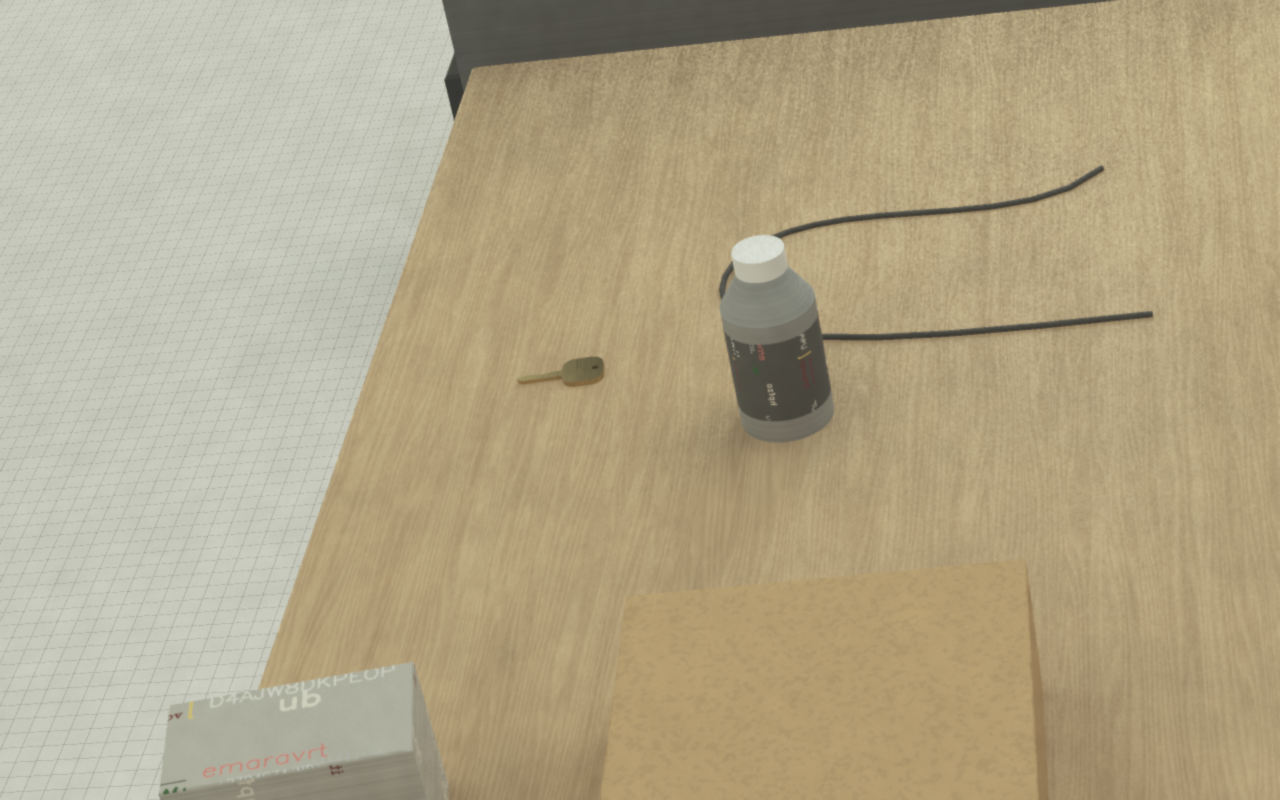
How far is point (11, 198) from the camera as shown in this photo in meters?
3.832

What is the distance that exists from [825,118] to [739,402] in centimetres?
36.8

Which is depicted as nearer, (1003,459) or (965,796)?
(965,796)

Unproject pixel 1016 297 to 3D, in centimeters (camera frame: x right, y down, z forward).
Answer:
(22.8, -6.2, 177.0)

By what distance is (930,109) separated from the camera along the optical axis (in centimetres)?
198.2

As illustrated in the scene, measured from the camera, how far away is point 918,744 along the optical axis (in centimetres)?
132.7

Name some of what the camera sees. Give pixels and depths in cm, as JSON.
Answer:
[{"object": "bottle", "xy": [775, 345], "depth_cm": 165.0}]

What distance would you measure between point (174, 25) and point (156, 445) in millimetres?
1097

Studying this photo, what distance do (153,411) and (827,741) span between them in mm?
2097

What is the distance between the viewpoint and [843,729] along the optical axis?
4.412 feet

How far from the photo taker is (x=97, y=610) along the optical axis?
3027mm

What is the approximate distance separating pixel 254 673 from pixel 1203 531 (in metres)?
1.516

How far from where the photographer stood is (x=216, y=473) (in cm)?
320.1

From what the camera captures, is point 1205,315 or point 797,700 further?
point 1205,315

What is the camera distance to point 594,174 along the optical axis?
199.0cm

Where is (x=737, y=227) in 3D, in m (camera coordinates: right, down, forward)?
(0.063, -0.112, 1.898)

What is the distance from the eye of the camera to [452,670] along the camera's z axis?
5.139 ft

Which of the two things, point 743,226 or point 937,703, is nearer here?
point 937,703
